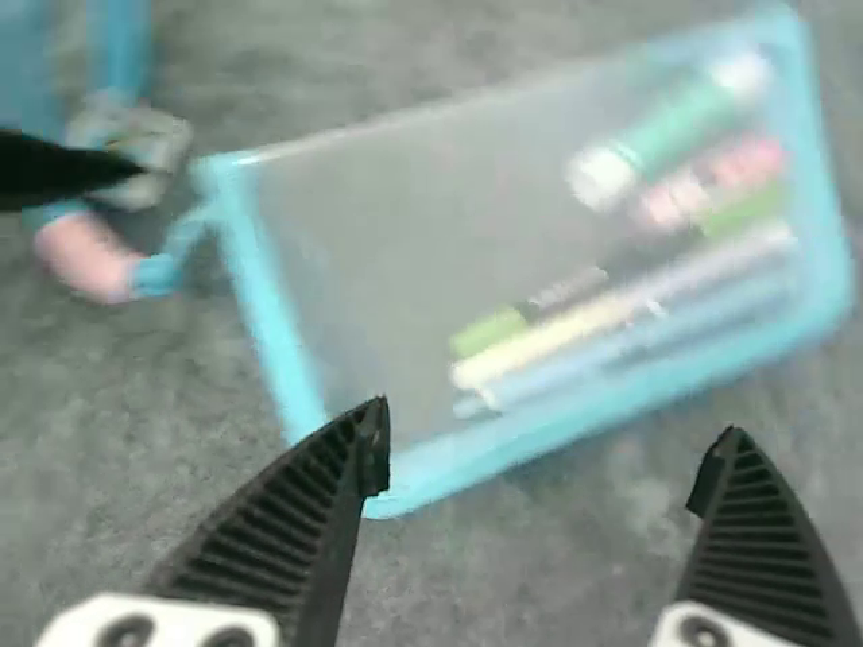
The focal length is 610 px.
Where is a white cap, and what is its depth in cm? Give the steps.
Pixel: (603, 177)
Opposite edges: (576, 197), (619, 154)
Span in the image = √((619 - 576)² + (197 - 154)²) = 61 px
True span ≈ 2.4 cm
Distance = focal length · true span / span in the image = 610 · 2.4 / 61 = 24.0 cm
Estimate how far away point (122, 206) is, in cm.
20.3
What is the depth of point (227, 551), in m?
0.09
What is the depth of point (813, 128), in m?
0.24
